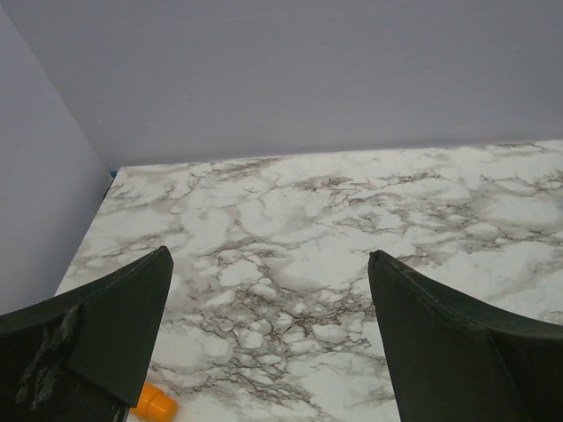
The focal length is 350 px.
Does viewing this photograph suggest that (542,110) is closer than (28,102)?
No

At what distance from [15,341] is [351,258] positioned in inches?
17.37

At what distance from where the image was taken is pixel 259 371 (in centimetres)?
38.7

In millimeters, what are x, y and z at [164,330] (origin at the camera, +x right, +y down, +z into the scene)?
(-146, 150, 433)

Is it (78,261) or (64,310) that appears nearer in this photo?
(64,310)

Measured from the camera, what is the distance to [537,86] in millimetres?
539

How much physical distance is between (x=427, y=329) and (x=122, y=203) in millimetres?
605

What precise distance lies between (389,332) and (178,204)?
51.4 centimetres

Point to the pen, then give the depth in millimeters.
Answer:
(155, 404), 351 millimeters

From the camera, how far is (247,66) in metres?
0.536

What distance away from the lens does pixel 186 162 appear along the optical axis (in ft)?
2.196

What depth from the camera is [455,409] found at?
2.98 inches

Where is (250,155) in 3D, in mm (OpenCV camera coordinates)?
(-58, -105, 656)

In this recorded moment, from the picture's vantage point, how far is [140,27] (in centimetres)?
50.0

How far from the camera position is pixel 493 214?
0.501 m

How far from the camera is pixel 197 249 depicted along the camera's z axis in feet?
1.696

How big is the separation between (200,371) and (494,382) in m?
0.388
